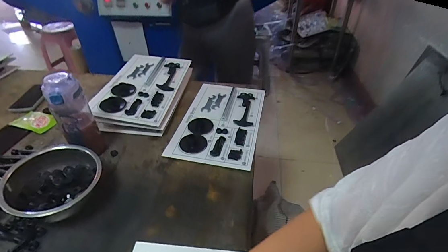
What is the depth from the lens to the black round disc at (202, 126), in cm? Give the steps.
Edge pixels: (187, 126), (213, 126)
Real span parallel to the image plane ≈ 7.5 cm
Apparent span = 213 - 187 = 26 px
Focal length ≈ 260 px
Distance = focal length * real span / apparent span = 260 * 7.5 / 26 = 75.0 cm
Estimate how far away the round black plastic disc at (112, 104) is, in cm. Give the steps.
Edge pixels: (99, 103), (126, 105)
Real span parallel to the image plane ≈ 7.6 cm
Apparent span = sqrt((126 - 99)^2 + (105 - 103)^2) = 27 px
Distance = focal length * real span / apparent span = 260 * 7.6 / 27 = 73.2 cm
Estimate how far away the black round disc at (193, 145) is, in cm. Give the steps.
Edge pixels: (178, 144), (207, 144)
Real span parallel to the image plane ≈ 7.6 cm
Apparent span = 207 - 178 = 29 px
Distance = focal length * real span / apparent span = 260 * 7.6 / 29 = 68.1 cm
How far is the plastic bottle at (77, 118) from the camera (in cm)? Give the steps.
Edge pixels: (62, 71), (98, 155)
Real span parallel to the image plane ≈ 21.2 cm
Apparent span = sqrt((98 - 62)^2 + (155 - 71)^2) = 91 px
Distance = focal length * real span / apparent span = 260 * 21.2 / 91 = 60.6 cm
